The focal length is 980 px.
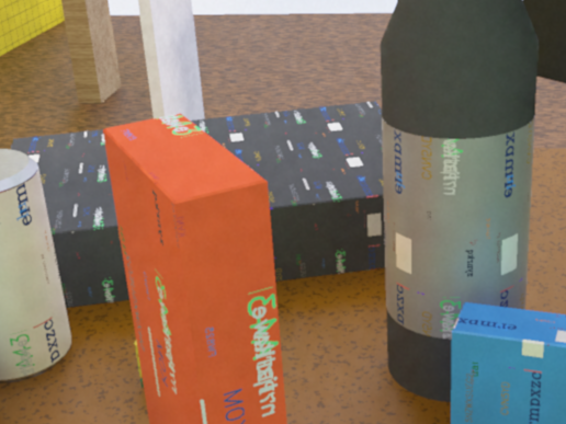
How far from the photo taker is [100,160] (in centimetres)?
72.9

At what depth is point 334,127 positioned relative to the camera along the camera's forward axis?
0.762m

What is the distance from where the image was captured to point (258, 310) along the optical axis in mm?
383

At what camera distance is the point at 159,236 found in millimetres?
383

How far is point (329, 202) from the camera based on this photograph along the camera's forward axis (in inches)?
25.01

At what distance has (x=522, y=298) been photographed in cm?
51.1

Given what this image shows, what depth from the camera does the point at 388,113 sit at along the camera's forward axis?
47.6cm

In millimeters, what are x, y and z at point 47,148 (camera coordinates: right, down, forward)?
(-181, -49, 761)

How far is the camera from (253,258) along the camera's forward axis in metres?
0.374

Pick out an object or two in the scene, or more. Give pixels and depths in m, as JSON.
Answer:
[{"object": "box", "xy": [548, 388], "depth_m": 0.448}]
